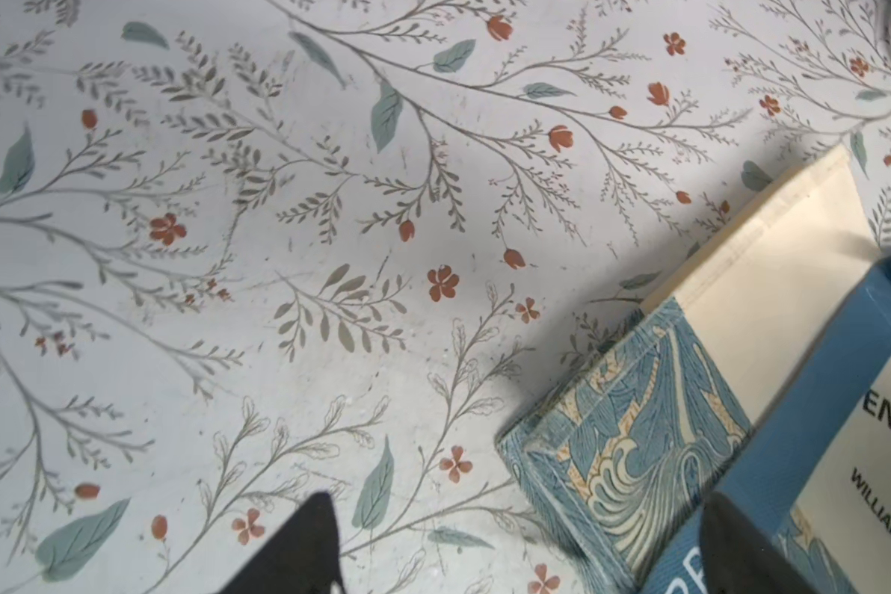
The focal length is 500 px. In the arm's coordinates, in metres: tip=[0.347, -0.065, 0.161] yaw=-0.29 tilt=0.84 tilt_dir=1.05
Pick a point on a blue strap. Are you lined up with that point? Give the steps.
Blue strap: at (766, 479)
Where the gripper would land, going straight down: (436, 462)
Error right in the picture ≈ 0.154 m
Error up in the picture ≈ -0.007 m
Picture right, in the arm's axes = (cos(yaw), sin(yaw)) = (cos(-0.29), sin(-0.29)) = (0.958, -0.286)
Picture up, in the arm's axes = (-sin(yaw), cos(yaw)) = (0.286, 0.958)
Move = error right × picture right + error up × picture up = 0.154 × (0.958, -0.286) + (-0.007) × (0.286, 0.958) = (0.146, -0.051) m
Goal = tip + move = (0.347, -0.065) + (0.146, -0.051) = (0.493, -0.116) m
Length of the move = √(0.146² + (-0.051)²) = 0.155 m
Lined up (within 0.02 m)? 0.155 ≥ 0.02, so no
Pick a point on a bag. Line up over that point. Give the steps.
Bag: at (881, 338)
Where the gripper would land, going straight down: (436, 462)
Error right in the picture ≈ 0.247 m
Error up in the picture ≈ 0.058 m
Picture right, in the arm's axes = (cos(yaw), sin(yaw)) = (cos(-0.29), sin(-0.29)) = (0.958, -0.286)
Picture up, in the arm's axes = (-sin(yaw), cos(yaw)) = (0.286, 0.958)
Move = error right × picture right + error up × picture up = 0.247 × (0.958, -0.286) + 0.058 × (0.286, 0.958) = (0.253, -0.015) m
Goal = tip + move = (0.347, -0.065) + (0.253, -0.015) = (0.600, -0.080) m
Length of the move = √(0.253² + (-0.015)²) = 0.253 m
Lined up to begin with (within 0.02 m)? 0.253 ≥ 0.02, so no
